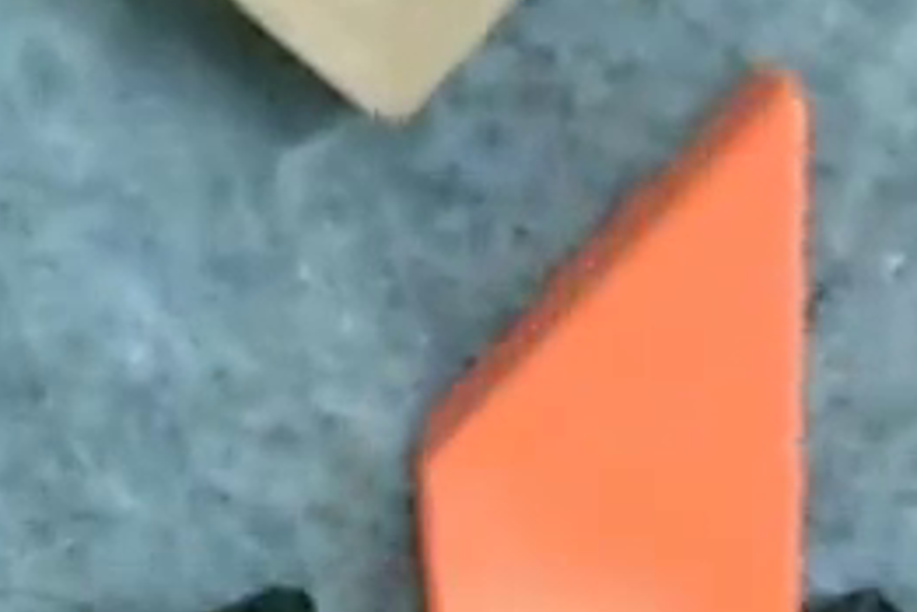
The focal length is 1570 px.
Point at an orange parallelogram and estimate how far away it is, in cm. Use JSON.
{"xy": [610, 466], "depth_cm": 10.7}
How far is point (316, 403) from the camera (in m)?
0.11
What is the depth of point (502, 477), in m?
0.11
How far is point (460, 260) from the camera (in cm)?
10.8
